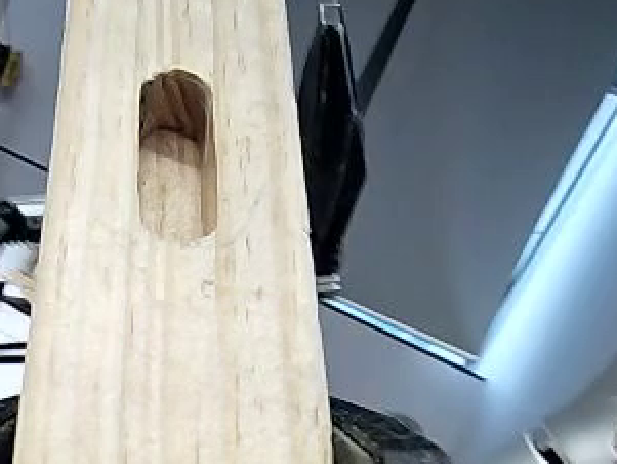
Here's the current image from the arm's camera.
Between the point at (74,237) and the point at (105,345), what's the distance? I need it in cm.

1.7 cm.

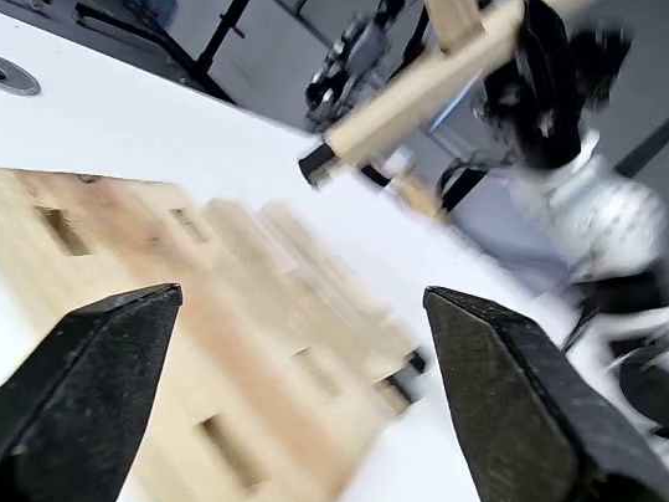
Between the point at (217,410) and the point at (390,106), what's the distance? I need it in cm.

20.9 cm.

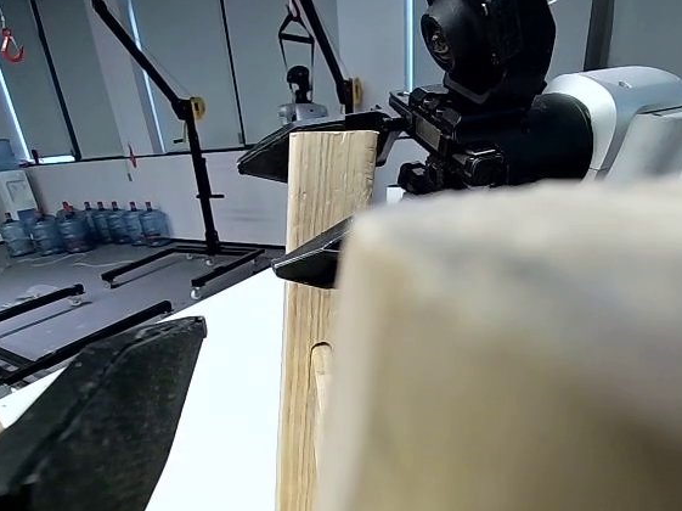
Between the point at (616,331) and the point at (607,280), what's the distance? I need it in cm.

1.7 cm.

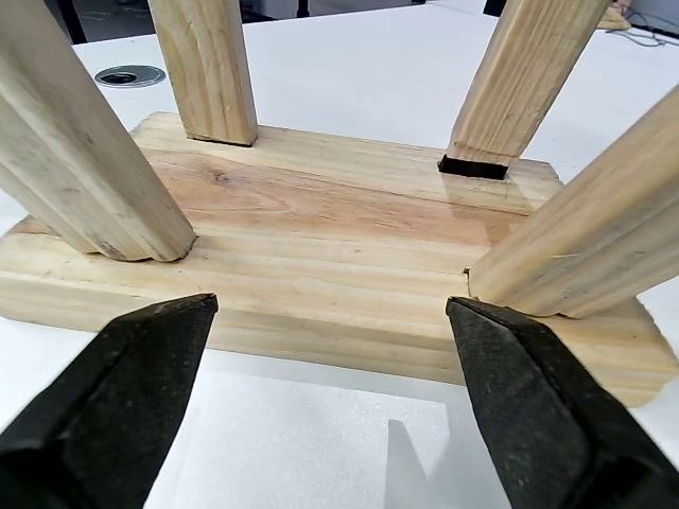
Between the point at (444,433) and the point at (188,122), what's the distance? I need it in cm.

20.3 cm.

